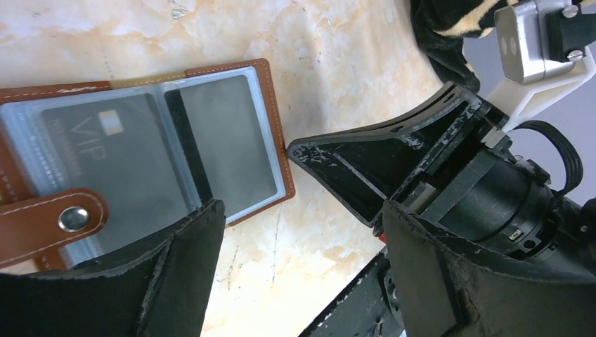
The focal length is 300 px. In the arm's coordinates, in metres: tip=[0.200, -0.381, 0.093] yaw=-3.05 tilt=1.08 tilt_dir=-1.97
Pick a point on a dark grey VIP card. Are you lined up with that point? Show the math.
Dark grey VIP card: at (106, 135)
Spot straight below the gripper: (234, 199)
Error right in the picture ≈ -0.074 m
Error up in the picture ≈ 0.036 m
Picture right, in the arm's axes = (cos(yaw), sin(yaw)) = (cos(-3.05), sin(-3.05)) = (-0.996, -0.091)
Picture up, in the arm's axes = (-sin(yaw), cos(yaw)) = (0.091, -0.996)
Move = error right × picture right + error up × picture up = -0.074 × (-0.996, -0.091) + 0.036 × (0.091, -0.996) = (0.077, -0.029) m
Goal = tip + move = (0.200, -0.381) + (0.077, -0.029) = (0.277, -0.410) m
Distance to move = √(0.077² + (-0.029)²) = 0.082 m
Lined up (within 0.02 m)? 0.082 ≥ 0.02, so no
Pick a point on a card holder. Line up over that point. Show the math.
Card holder: at (166, 142)
Spot straight below the gripper: (234, 199)
Error right in the picture ≈ -0.045 m
Error up in the picture ≈ 0.034 m
Picture right, in the arm's axes = (cos(yaw), sin(yaw)) = (cos(-3.05), sin(-3.05)) = (-0.996, -0.091)
Picture up, in the arm's axes = (-sin(yaw), cos(yaw)) = (0.091, -0.996)
Move = error right × picture right + error up × picture up = -0.045 × (-0.996, -0.091) + 0.034 × (0.091, -0.996) = (0.048, -0.030) m
Goal = tip + move = (0.200, -0.381) + (0.048, -0.030) = (0.248, -0.411) m
Distance to move = √(0.048² + (-0.030)²) = 0.057 m
Lined up before moving (within 0.02 m)? 0.057 ≥ 0.02, so no
